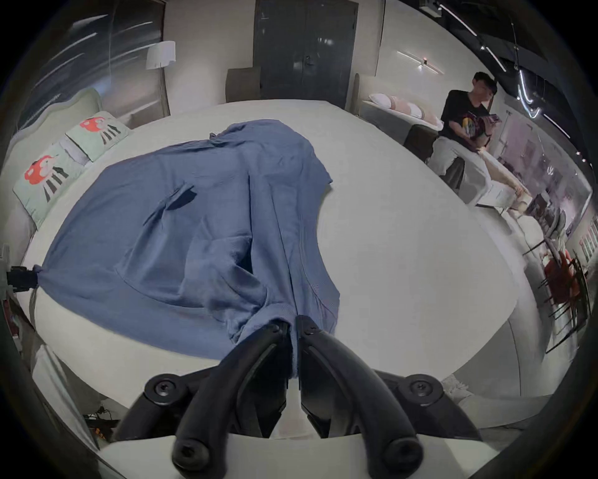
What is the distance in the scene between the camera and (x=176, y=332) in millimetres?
112

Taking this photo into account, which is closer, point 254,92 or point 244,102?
point 244,102

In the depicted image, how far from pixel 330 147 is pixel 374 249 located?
0.27 metres

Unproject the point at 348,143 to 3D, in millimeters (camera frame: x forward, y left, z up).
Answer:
(384, -121, 237)

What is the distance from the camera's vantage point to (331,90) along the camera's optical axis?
6.793 feet

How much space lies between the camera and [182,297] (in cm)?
12.9

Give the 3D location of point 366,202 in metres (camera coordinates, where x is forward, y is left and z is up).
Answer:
(0.232, -0.093, 0.053)

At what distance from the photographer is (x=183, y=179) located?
0.24m

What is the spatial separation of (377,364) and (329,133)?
504 mm

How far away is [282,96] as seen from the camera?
81.95 inches

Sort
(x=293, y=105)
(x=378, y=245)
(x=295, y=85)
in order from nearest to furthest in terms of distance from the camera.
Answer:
1. (x=378, y=245)
2. (x=293, y=105)
3. (x=295, y=85)

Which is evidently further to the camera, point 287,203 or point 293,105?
point 293,105

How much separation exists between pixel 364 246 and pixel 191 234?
0.623ft

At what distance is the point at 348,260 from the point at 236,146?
0.992ft

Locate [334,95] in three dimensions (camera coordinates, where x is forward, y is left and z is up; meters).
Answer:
(2.142, -0.547, 2.265)

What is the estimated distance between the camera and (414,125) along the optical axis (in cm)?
118.9

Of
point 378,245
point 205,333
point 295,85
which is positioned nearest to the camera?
point 205,333

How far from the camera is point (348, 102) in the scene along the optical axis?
2.22 m

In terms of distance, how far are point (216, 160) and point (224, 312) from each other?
0.862 ft

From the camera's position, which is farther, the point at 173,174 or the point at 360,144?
the point at 360,144

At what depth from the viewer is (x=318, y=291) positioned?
0.481 ft

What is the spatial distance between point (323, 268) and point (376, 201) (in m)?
0.14

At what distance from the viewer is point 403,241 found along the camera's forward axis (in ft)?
0.63
